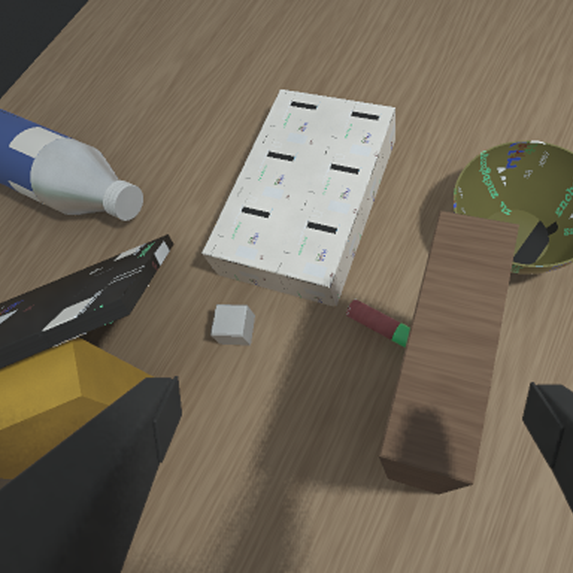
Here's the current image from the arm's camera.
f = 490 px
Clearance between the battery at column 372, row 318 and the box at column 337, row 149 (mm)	10
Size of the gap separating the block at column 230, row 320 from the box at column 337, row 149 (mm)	24
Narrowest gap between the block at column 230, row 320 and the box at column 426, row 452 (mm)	120
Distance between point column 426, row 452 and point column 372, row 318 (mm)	182
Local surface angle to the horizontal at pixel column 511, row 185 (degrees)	58
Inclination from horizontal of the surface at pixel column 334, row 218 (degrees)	0
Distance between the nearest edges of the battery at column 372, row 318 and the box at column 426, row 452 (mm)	5
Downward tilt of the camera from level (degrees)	63
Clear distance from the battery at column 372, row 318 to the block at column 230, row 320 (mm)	71
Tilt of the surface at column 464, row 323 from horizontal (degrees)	0
